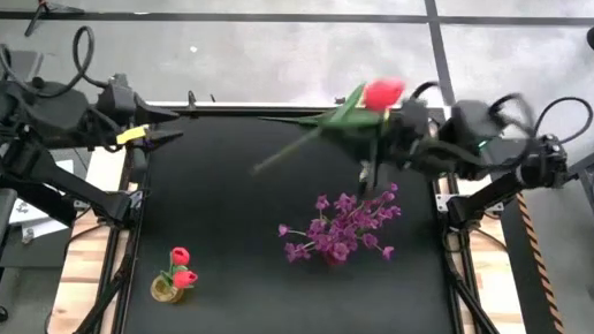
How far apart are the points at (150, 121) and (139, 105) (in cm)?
4.8
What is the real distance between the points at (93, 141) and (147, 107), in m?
0.102
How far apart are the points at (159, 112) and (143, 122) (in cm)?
3.9
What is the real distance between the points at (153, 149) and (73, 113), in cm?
16.1
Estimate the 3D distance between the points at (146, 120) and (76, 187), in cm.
31.9
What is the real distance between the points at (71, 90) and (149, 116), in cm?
15.8
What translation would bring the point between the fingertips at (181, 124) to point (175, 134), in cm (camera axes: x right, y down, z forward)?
-0.3, 1.8, -2.3
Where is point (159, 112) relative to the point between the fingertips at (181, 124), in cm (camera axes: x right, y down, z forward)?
-3.1, -1.9, -2.1
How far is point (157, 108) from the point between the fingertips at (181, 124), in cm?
4.7
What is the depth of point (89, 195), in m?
0.842
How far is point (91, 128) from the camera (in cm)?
52.8
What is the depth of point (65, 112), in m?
0.452
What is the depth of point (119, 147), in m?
0.587
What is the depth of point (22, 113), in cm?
48.1
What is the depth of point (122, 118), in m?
0.522
